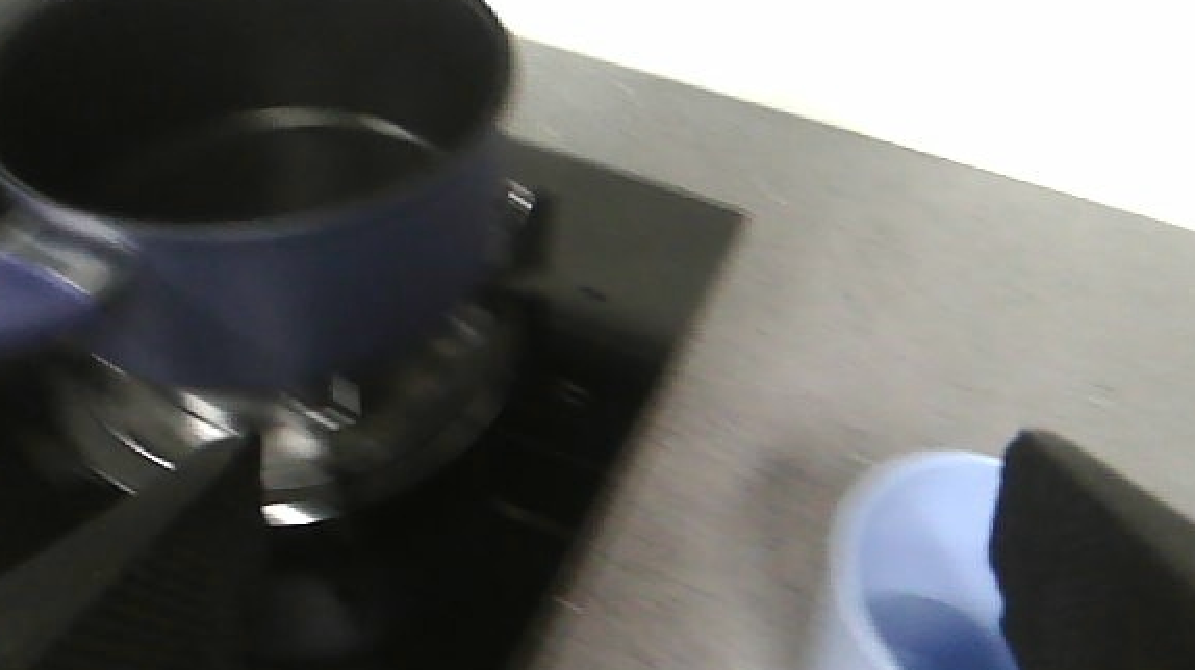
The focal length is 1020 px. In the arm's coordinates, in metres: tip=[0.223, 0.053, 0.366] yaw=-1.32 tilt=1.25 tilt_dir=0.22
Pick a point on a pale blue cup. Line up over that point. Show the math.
Pale blue cup: pixel (921, 629)
Spot straight below the gripper: below the picture
Gap right in the picture: about 0.100 m
Gap up in the picture: about 0.098 m
Picture right, in the arm's axes = (cos(yaw), sin(yaw)) = (cos(-1.32), sin(-1.32)) = (0.248, -0.969)
Picture up, in the arm's axes = (-sin(yaw), cos(yaw)) = (0.969, 0.248)
Move = gap right * picture right + gap up * picture up = 0.100 * (0.248, -0.969) + 0.098 * (0.969, 0.248) = (0.120, -0.073) m
Target = tip + move = (0.223, 0.053) + (0.120, -0.073) = (0.343, -0.020) m
Length of the move = sqrt(0.120^2 + (-0.073)^2) = 0.140 m
Lined up before moving (within 0.02 m)? 0.140 >= 0.02, so no
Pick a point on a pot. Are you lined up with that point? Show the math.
Pot: pixel (246, 169)
Spot straight below the gripper: below the picture
Gap right in the picture: about -0.142 m
Gap up in the picture: about 0.258 m
Picture right, in the arm's axes = (cos(yaw), sin(yaw)) = (cos(-1.32), sin(-1.32)) = (0.248, -0.969)
Picture up, in the arm's axes = (-sin(yaw), cos(yaw)) = (0.969, 0.248)
Move = gap right * picture right + gap up * picture up = -0.142 * (0.248, -0.969) + 0.258 * (0.969, 0.248) = (0.215, 0.202) m
Target = tip + move = (0.223, 0.053) + (0.215, 0.202) = (0.438, 0.255) m
Length of the move = sqrt(0.215^2 + 0.202^2) = 0.295 m
Lined up (within 0.02 m)? 0.295 >= 0.02, so no
